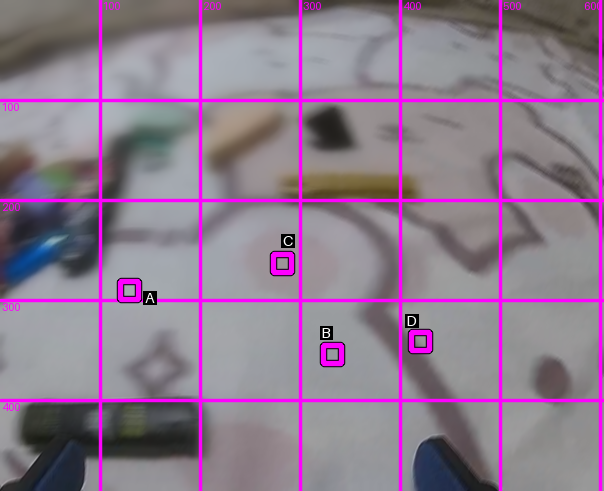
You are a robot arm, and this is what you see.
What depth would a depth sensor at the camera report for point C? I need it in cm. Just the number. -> 18.3
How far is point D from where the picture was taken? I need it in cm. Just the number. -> 14.9
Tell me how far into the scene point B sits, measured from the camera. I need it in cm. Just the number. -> 14.6
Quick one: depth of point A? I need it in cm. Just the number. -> 17.4
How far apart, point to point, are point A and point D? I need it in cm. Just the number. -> 13.4
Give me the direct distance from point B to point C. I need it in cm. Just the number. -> 5.4
